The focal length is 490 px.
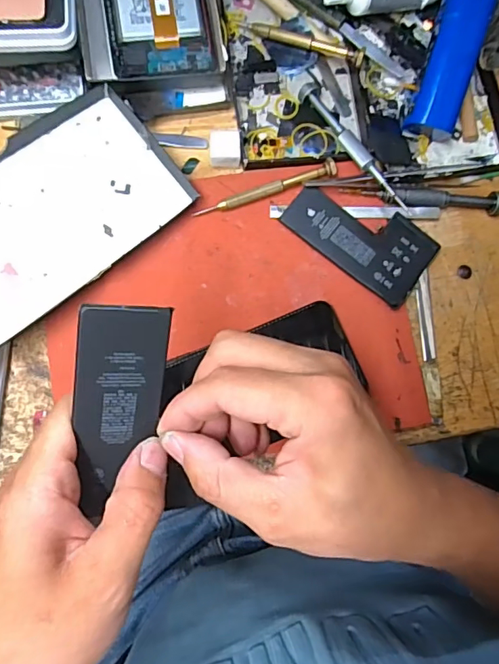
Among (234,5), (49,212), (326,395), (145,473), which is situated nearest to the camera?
(326,395)

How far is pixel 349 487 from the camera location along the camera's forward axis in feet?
0.670

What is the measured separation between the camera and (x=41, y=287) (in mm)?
328

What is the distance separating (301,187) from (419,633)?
0.300m

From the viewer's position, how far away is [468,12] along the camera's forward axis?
1.078 ft

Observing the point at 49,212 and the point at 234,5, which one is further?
the point at 234,5

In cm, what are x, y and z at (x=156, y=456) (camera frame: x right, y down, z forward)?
(-4.4, 5.8, 23.4)

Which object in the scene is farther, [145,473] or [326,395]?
[145,473]

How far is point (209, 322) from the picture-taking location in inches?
13.81

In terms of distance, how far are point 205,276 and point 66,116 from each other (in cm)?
14.7

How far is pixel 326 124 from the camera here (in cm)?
36.7

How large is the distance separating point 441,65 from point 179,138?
0.195 meters

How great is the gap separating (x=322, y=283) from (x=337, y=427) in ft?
0.577

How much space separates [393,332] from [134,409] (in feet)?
0.681

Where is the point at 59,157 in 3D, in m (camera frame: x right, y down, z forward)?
(-0.131, -0.121, 0.337)

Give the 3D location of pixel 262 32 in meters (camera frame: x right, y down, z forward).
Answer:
(0.010, -0.228, 0.364)

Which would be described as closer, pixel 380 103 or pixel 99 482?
pixel 99 482

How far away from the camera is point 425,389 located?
14.03 inches

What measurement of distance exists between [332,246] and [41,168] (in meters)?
0.210

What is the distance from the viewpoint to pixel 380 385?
353 mm

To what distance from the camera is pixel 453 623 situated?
12.18 inches

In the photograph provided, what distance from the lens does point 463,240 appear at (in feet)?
1.235

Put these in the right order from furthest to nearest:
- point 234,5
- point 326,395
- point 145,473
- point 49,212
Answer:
point 234,5 > point 49,212 > point 145,473 > point 326,395
